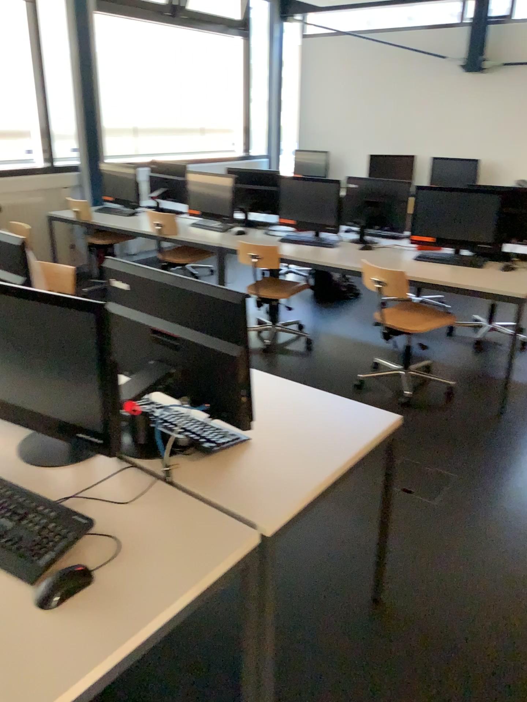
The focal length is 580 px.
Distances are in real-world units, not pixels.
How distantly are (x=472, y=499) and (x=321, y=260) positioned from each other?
2.01m

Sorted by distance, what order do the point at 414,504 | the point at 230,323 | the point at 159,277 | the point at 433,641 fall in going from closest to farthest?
the point at 230,323 → the point at 159,277 → the point at 433,641 → the point at 414,504

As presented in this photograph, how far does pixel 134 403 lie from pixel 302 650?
99 centimetres

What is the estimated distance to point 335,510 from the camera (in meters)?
2.56

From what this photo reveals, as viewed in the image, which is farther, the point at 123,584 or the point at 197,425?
the point at 197,425

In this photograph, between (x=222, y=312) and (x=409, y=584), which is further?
(x=409, y=584)

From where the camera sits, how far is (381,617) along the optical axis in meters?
2.00

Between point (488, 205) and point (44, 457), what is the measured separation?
3204 mm

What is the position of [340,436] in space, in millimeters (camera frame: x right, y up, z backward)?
(231, -275, -1727)

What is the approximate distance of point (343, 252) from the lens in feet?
13.4

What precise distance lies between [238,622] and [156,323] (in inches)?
41.8

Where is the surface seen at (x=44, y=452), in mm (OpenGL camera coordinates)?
(-599, -299, -1600)

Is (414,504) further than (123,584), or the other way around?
(414,504)

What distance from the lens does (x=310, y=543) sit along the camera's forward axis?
2.33m

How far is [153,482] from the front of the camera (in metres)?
1.49

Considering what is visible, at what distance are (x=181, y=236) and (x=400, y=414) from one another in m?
2.25

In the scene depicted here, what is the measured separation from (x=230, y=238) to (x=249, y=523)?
3.40m

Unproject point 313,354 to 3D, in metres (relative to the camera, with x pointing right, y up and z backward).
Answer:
(0.37, -0.08, -4.23)

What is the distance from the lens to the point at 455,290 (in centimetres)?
353

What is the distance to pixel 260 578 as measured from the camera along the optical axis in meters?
1.41

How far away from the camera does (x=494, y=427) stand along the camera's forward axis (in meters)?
3.26

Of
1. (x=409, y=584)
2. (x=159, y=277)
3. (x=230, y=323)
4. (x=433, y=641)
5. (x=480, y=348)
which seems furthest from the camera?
(x=480, y=348)

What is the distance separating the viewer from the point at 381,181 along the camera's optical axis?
4.55 metres
